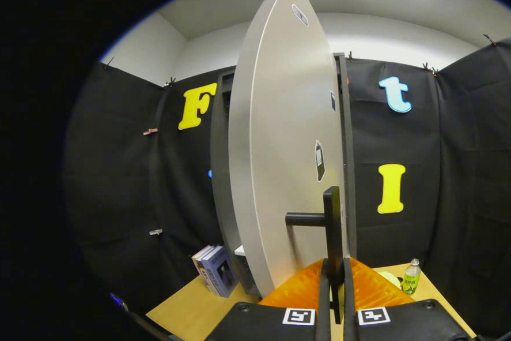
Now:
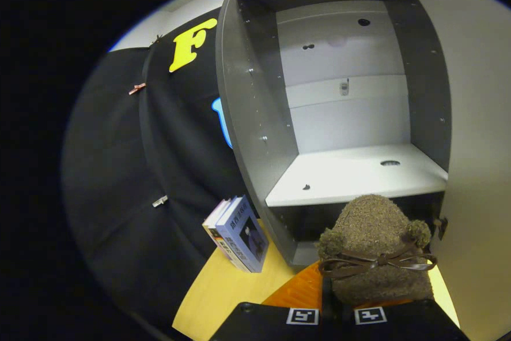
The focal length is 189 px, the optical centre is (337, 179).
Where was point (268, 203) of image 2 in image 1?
[236, 253]
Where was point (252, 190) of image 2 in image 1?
[227, 244]
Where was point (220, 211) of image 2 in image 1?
[206, 251]
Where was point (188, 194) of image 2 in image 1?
[179, 233]
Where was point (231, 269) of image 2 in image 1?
[205, 292]
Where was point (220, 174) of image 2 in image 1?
[208, 225]
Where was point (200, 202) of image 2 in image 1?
[188, 242]
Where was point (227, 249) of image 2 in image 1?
[206, 276]
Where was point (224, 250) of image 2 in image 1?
[203, 277]
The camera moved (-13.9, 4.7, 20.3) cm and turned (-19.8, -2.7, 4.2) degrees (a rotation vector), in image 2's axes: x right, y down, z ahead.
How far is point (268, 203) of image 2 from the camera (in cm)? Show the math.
In image 1: (236, 253)
Lens distortion: too large to triangulate
Depth ≈ 30.8 cm
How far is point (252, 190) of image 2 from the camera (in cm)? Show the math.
In image 1: (227, 244)
Lens distortion: too large to triangulate
Depth ≈ 27.9 cm
